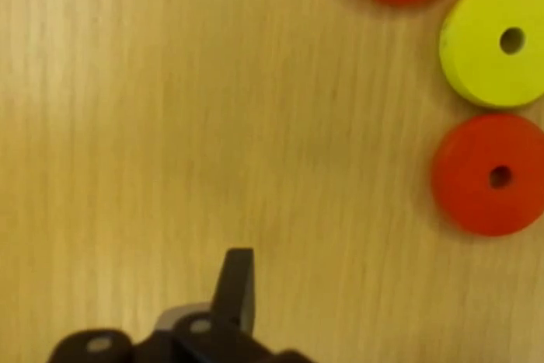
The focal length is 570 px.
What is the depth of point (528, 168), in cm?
16.7
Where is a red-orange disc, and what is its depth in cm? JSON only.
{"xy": [493, 174], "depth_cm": 17.2}
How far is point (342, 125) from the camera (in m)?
0.170
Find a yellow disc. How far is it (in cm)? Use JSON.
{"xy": [507, 33], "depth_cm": 16.1}
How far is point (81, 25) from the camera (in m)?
0.158
